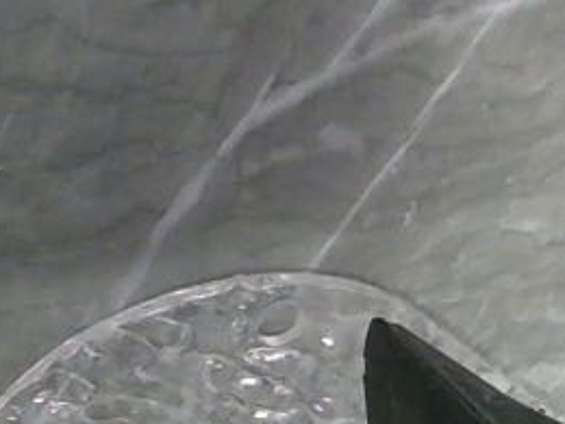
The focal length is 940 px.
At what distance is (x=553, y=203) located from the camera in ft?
0.61

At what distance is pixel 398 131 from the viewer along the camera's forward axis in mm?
165

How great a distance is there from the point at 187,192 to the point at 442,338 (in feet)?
0.23

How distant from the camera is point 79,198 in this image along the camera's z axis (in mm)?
149

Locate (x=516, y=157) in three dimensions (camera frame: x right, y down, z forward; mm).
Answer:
(42, -10, 177)

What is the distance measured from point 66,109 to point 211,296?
47 mm

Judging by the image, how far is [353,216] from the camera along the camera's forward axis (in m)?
0.17

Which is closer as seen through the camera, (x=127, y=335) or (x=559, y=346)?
(x=127, y=335)

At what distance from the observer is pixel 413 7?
0.15m

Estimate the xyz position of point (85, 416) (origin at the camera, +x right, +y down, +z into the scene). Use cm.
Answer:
(-3.7, 3.8, 17.3)

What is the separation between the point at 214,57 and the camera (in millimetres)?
145

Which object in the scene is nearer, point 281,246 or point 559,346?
point 281,246

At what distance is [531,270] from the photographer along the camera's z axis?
0.639ft

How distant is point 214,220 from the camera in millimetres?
160

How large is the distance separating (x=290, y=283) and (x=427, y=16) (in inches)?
2.09

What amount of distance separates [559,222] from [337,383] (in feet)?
0.18

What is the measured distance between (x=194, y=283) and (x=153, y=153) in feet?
0.09

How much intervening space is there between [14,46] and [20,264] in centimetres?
3.8

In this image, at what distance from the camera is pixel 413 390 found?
0.12 m

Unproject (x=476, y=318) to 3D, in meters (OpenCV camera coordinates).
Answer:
(0.039, 0.022, 0.197)
